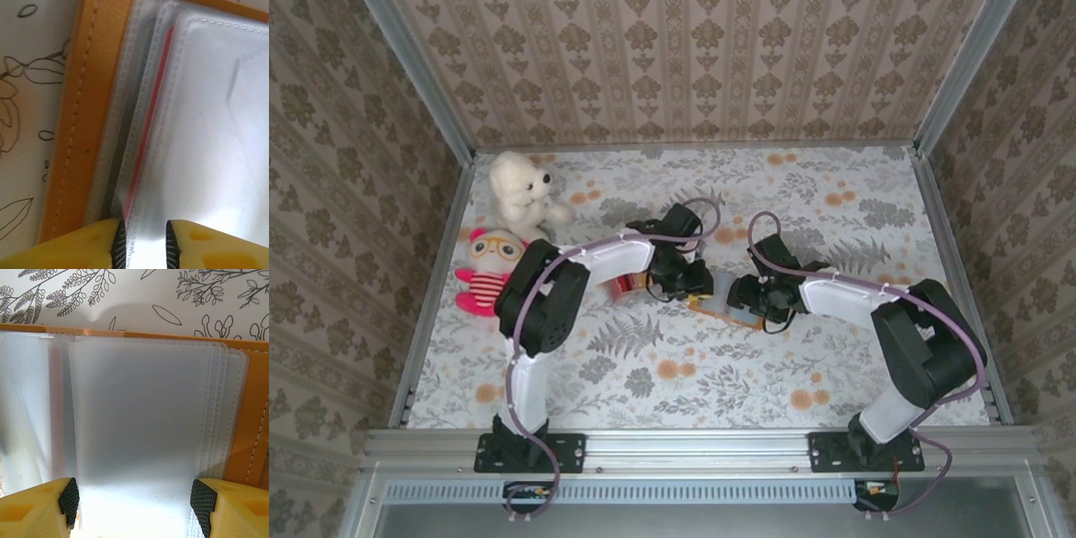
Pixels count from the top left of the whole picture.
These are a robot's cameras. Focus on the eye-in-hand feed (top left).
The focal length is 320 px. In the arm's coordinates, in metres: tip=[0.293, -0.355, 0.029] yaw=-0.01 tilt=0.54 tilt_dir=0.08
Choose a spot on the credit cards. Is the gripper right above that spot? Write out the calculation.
Credit cards: pixel (150, 124)
Where the gripper would land: (138, 224)
Error right in the picture ~ 0.004 m
Error up in the picture ~ 0.032 m
Picture right, in the arm's axes = (cos(yaw), sin(yaw)) = (cos(-0.01), sin(-0.01)) = (1.000, -0.010)
Picture up, in the arm's axes = (-sin(yaw), cos(yaw)) = (0.010, 1.000)
Move = error right * picture right + error up * picture up = 0.004 * (1.000, -0.010) + 0.032 * (0.010, 1.000) = (0.004, 0.032) m
Target = tip + move = (0.293, -0.355) + (0.004, 0.032) = (0.297, -0.323) m
Length of the move = sqrt(0.004**2 + 0.032**2) = 0.032 m
Lined up (within 0.02 m)? 0.032 >= 0.02, so no
